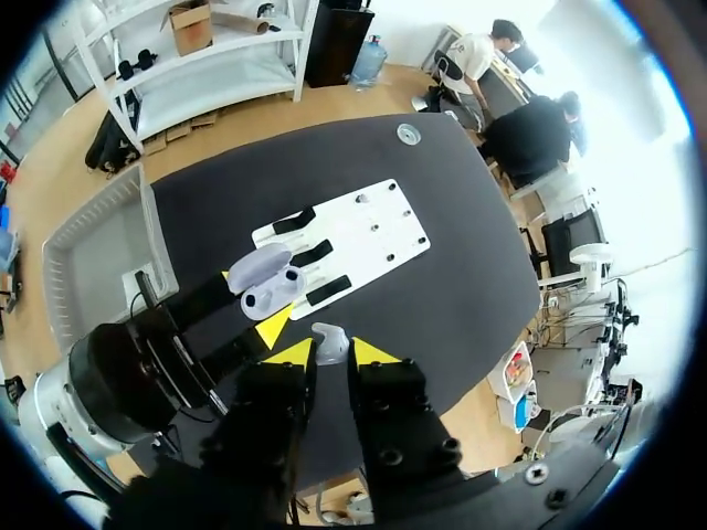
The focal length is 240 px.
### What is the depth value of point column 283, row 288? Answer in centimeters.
15.7 cm.

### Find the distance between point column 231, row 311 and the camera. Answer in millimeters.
334 mm.

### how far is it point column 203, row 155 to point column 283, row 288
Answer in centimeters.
138.6 cm.

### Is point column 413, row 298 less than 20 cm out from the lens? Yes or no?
No.

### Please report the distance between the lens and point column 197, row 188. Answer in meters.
0.362 m.

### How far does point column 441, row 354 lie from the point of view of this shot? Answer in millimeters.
405 mm.

